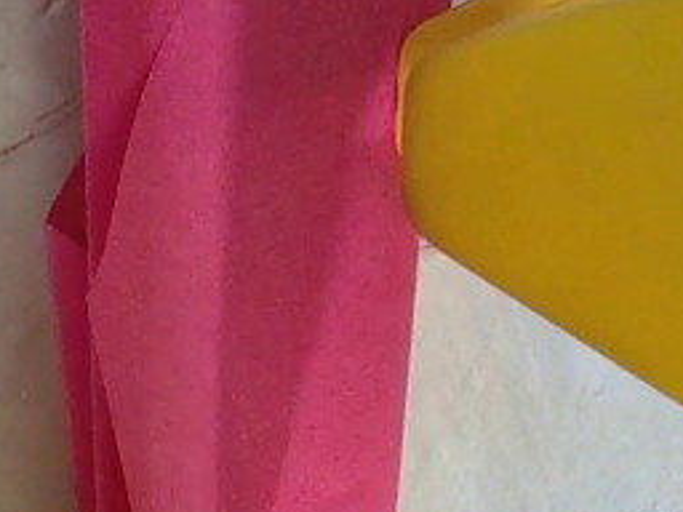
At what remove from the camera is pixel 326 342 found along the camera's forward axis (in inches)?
4.36

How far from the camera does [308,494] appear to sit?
112 mm

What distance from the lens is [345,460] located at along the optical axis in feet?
0.38

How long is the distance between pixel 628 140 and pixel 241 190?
0.04m

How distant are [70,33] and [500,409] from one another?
9.2 centimetres

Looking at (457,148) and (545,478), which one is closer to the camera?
(457,148)

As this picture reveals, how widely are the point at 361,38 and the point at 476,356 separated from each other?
55 millimetres

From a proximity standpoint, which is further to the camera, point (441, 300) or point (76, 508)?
point (441, 300)

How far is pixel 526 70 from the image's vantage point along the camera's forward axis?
0.08 m

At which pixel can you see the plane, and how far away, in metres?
(257,105), 0.098 metres

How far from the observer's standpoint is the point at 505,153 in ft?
0.27

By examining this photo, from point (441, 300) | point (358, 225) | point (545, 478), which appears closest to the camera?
point (358, 225)

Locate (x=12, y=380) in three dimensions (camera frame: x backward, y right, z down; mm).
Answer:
(-84, -27, 10)

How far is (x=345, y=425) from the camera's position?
11.6 cm

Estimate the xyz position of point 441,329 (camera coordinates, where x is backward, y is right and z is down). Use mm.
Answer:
(-140, 12, 9)

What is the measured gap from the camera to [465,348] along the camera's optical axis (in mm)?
145

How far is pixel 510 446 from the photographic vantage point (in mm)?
159
